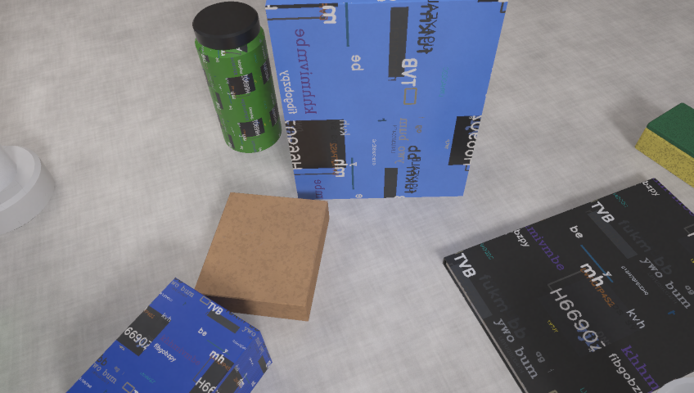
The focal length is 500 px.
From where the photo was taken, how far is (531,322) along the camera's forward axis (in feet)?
1.302

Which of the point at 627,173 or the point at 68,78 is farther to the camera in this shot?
the point at 68,78

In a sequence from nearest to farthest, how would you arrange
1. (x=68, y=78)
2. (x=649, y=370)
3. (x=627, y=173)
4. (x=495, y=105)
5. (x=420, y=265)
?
(x=649, y=370)
(x=420, y=265)
(x=627, y=173)
(x=495, y=105)
(x=68, y=78)

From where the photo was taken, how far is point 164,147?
550 millimetres

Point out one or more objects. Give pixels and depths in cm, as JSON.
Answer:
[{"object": "box", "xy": [266, 255], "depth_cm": 42.4}, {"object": "jar", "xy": [238, 74], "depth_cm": 45.5}]

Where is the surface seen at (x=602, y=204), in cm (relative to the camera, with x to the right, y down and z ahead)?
(23.9, 0.7, 46.8)

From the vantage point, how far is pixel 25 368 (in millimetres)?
398

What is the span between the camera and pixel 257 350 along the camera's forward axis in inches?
14.08

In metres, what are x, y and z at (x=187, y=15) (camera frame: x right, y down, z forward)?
(-0.229, -0.261, 0.721)

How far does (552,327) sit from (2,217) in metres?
0.495

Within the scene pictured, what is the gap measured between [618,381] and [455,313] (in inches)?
4.92

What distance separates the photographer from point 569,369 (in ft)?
1.221

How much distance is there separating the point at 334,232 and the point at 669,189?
0.331 metres

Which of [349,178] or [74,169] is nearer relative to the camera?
[349,178]

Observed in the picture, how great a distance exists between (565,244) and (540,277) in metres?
0.044

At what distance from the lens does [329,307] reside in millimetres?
422

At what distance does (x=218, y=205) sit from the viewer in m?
0.497

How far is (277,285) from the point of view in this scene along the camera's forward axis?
40.5 cm
